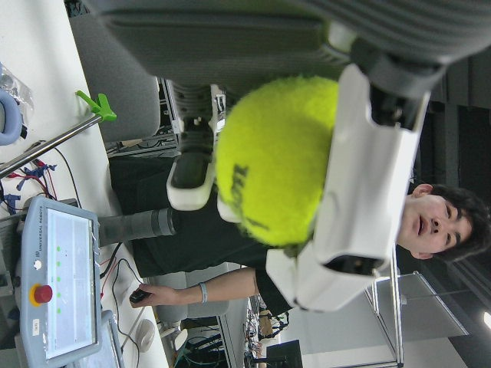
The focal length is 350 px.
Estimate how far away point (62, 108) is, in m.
0.893
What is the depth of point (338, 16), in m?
0.065
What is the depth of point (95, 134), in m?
1.026
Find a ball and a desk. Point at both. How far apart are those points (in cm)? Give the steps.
Ball: at (278, 158), depth ≈ 10.3 cm
Desk: at (84, 172), depth ≈ 94.7 cm
Offset across the image ≈ 44.2 cm
Depth offset = 94.7 - 10.3 = 84.4 cm
Distance = sqrt(offset across the image^2 + depth offset^2) = sqrt(44.2^2 + 84.4^2) = 95.3 cm
